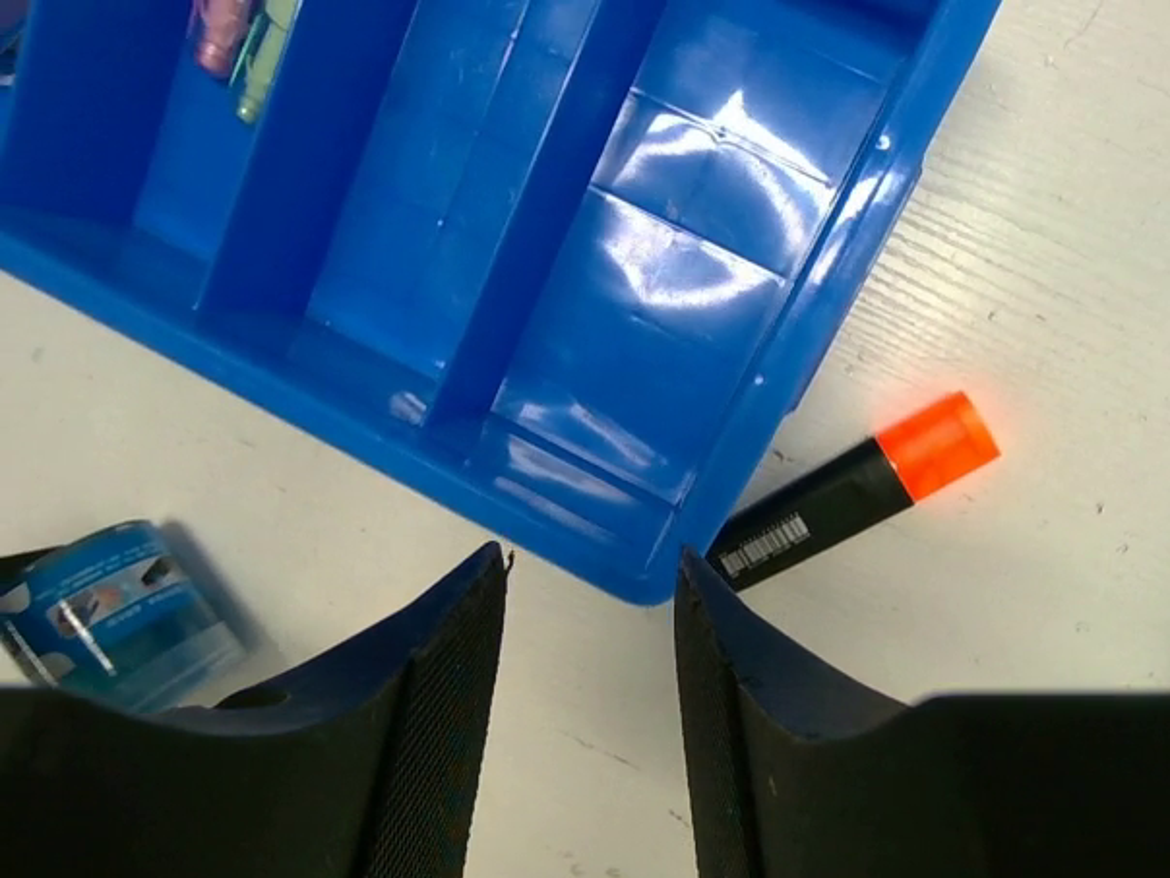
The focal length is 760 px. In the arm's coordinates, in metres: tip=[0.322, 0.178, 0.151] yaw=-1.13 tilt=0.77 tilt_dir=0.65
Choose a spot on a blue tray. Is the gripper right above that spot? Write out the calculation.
Blue tray: pixel (539, 252)
Where the gripper would land: (672, 474)
Gap right in the picture ≈ -0.044 m
Gap up in the picture ≈ 0.076 m
Picture right, in the arm's axes = (cos(yaw), sin(yaw)) = (cos(-1.13), sin(-1.13)) = (0.427, -0.904)
Picture up, in the arm's axes = (-sin(yaw), cos(yaw)) = (0.904, 0.427)
Move = gap right * picture right + gap up * picture up = -0.044 * (0.427, -0.904) + 0.076 * (0.904, 0.427) = (0.050, 0.072) m
New position = tip + move = (0.322, 0.178) + (0.050, 0.072) = (0.372, 0.250) m
Length of the move = sqrt(0.050^2 + 0.072^2) = 0.088 m
Lined up (within 0.02 m)? 0.088 >= 0.02, so no
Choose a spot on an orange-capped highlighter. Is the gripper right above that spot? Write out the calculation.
Orange-capped highlighter: pixel (888, 473)
Where the gripper would land: (672, 474)
Gap right in the picture ≈ 0.074 m
Gap up in the picture ≈ 0.004 m
Picture right, in the arm's axes = (cos(yaw), sin(yaw)) = (cos(-1.13), sin(-1.13)) = (0.427, -0.904)
Picture up, in the arm's axes = (-sin(yaw), cos(yaw)) = (0.904, 0.427)
Move = gap right * picture right + gap up * picture up = 0.074 * (0.427, -0.904) + 0.004 * (0.904, 0.427) = (0.035, -0.065) m
New position = tip + move = (0.322, 0.178) + (0.035, -0.065) = (0.357, 0.113) m
Length of the move = sqrt(0.035^2 + (-0.065)^2) = 0.074 m
Lined up (within 0.02 m)? 0.074 >= 0.02, so no
